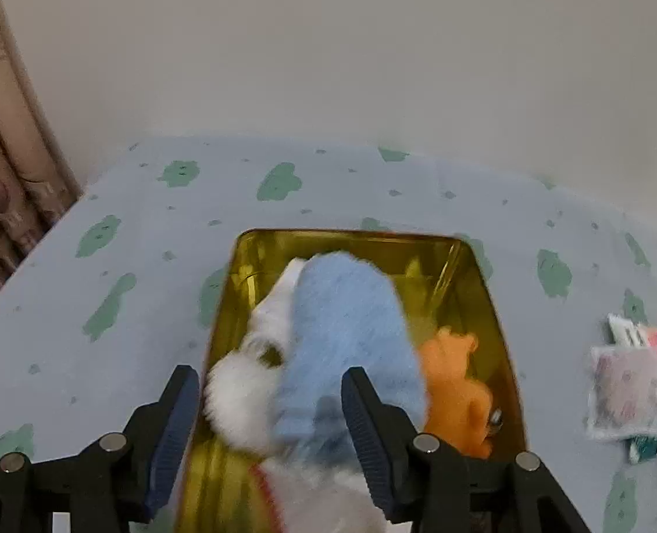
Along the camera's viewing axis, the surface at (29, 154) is 464 mm out.
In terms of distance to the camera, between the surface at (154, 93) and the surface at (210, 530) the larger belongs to the surface at (154, 93).
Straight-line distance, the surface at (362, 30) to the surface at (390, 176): 173 mm.
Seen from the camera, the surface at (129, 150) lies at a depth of 450 mm.
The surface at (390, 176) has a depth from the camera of 400 mm.
